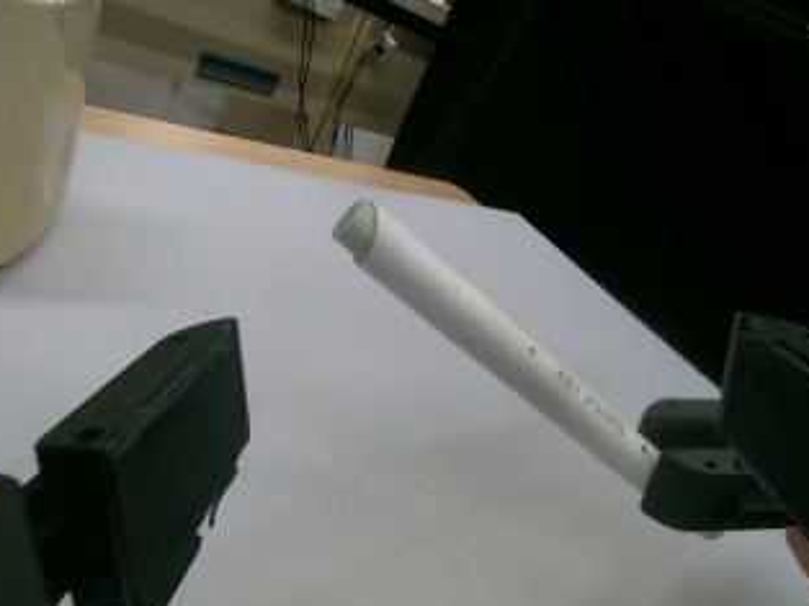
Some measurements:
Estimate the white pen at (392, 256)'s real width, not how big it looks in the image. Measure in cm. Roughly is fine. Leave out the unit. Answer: 1
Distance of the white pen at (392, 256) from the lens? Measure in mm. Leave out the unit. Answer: 115
